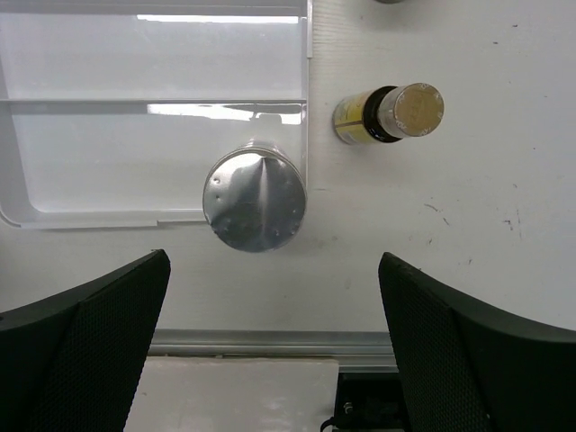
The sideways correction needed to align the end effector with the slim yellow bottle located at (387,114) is 6.1cm right.
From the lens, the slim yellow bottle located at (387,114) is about 19.5cm away.
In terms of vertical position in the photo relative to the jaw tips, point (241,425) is further down.
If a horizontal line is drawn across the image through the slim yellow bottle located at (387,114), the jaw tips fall below it.
